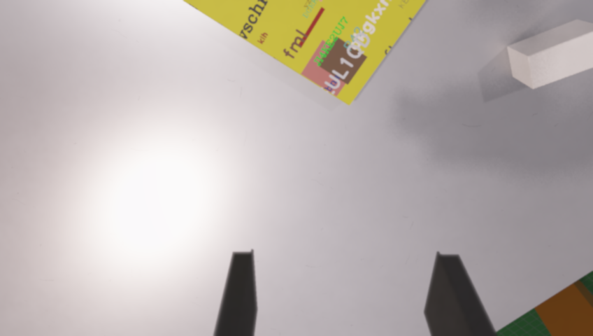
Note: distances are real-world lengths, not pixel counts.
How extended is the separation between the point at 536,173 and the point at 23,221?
18.95 inches

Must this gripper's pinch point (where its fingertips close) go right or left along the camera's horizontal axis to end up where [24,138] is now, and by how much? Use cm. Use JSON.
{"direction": "left", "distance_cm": 25.1}

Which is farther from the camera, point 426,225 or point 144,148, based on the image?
point 426,225

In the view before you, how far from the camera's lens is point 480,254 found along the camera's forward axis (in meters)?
0.401

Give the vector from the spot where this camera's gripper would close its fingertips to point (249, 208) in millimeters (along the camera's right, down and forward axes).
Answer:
(-57, 6, 268)

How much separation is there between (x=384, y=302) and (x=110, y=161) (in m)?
0.308

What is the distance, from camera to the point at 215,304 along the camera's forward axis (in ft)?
1.454

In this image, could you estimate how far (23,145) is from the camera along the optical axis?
36.0cm

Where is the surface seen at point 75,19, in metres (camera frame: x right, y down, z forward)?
(-0.167, -0.112, 0.309)

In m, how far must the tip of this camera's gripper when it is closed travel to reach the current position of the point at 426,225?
0.293

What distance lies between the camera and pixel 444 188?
1.206 ft

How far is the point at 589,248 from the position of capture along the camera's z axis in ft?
1.292

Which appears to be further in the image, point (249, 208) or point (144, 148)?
point (249, 208)

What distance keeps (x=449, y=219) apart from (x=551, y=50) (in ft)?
0.555

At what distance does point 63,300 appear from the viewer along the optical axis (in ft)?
1.469

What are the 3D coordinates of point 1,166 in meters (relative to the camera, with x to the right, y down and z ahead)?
(-0.268, -0.002, 0.371)

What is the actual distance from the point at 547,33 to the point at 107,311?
495 mm

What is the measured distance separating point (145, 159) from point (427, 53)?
0.253 meters

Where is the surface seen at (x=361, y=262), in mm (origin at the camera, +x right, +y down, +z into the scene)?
(65, 95, 410)

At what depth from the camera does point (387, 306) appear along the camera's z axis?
0.437 metres

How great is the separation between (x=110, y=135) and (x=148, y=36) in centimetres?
9.5

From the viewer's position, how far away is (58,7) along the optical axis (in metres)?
0.306

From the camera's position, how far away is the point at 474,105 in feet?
1.085
